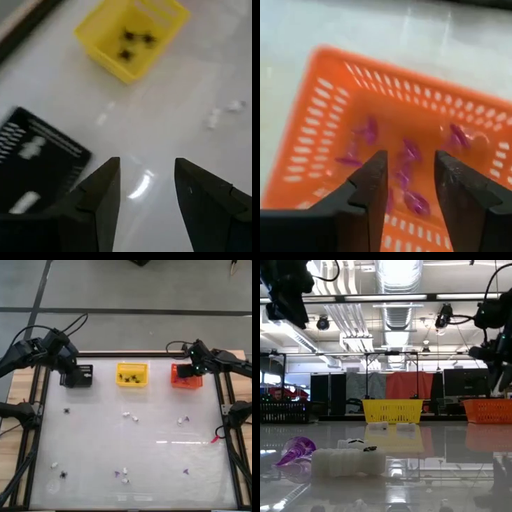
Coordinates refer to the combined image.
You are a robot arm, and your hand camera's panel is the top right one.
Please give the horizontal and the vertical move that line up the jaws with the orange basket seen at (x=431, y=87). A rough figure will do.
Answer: 1 centimetre right and 3 centimetres up in the tool frame.
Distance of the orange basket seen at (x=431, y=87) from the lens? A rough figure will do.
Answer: Somewhere near 14 centimetres.
